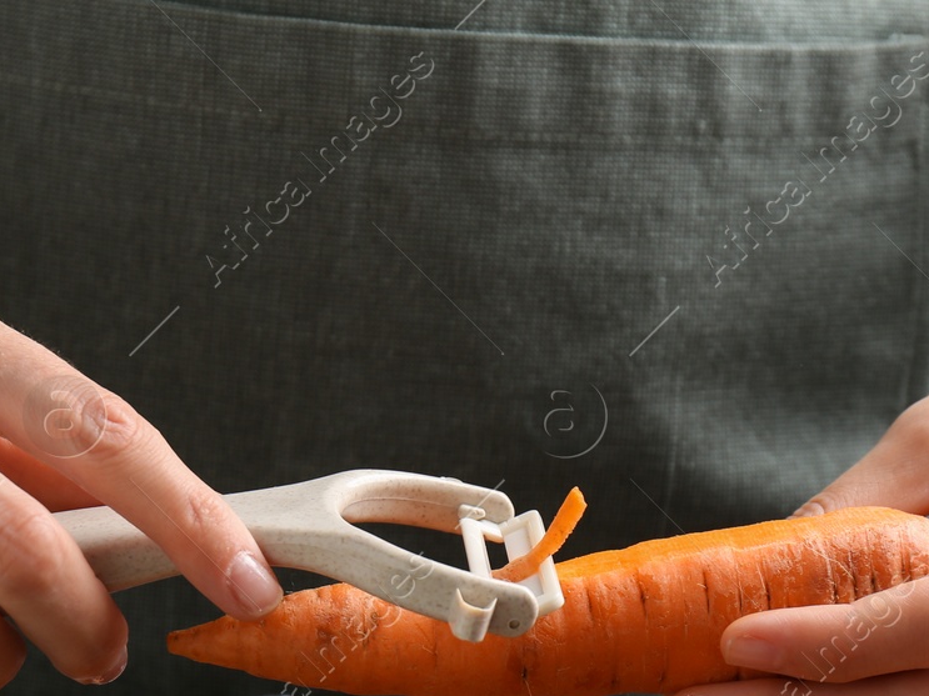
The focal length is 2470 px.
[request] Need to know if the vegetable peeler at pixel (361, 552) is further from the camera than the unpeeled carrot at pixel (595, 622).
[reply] no
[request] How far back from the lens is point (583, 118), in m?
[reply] Its depth is about 0.748 metres.
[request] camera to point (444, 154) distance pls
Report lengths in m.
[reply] Maybe 0.745 metres.
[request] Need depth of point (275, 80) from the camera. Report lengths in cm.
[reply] 73.6 centimetres or so.
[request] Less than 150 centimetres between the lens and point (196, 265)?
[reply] yes
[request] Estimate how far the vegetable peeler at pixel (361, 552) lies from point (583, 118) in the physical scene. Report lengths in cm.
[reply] Around 27.4 centimetres.
